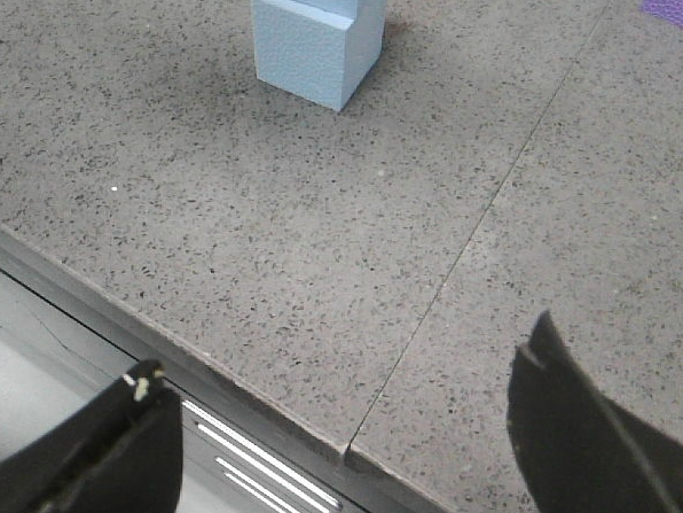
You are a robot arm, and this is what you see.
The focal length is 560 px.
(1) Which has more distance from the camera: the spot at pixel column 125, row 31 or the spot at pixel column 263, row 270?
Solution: the spot at pixel column 125, row 31
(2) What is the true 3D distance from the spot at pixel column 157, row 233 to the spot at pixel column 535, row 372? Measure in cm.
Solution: ~23.4 cm
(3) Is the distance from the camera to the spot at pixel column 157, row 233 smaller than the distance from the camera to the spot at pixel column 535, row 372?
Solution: no
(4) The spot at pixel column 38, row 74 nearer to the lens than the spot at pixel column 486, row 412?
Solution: no
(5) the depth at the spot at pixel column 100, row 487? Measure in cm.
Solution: ~8.3 cm
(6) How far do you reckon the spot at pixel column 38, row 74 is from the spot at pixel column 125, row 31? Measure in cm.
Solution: ~6.2 cm
